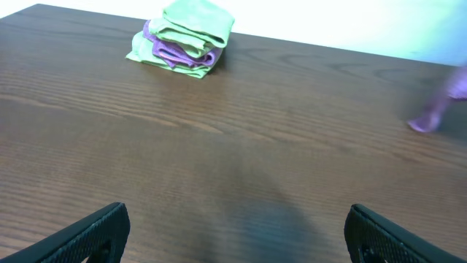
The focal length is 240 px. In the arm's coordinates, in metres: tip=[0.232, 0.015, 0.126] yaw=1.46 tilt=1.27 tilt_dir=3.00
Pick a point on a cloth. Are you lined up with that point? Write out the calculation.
Cloth: pixel (168, 50)
Where the gripper would land, going straight down: below the picture
Gap right in the picture ≈ -0.101 m
Gap up in the picture ≈ 0.322 m
Picture right, in the arm's axes = (cos(yaw), sin(yaw)) = (cos(1.46), sin(1.46)) = (0.111, 0.994)
Picture up, in the arm's axes = (-sin(yaw), cos(yaw)) = (-0.994, 0.111)
Move = gap right · picture right + gap up · picture up = -0.101 · (0.111, 0.994) + 0.322 · (-0.994, 0.111) = (-0.331, -0.065) m
Goal = tip + move = (0.232, 0.015) + (-0.331, -0.065) = (-0.099, -0.050) m
Distance to move = √((-0.331)² + (-0.065)²) = 0.337 m
Lined up (within 0.02 m)? 0.337 ≥ 0.02, so no
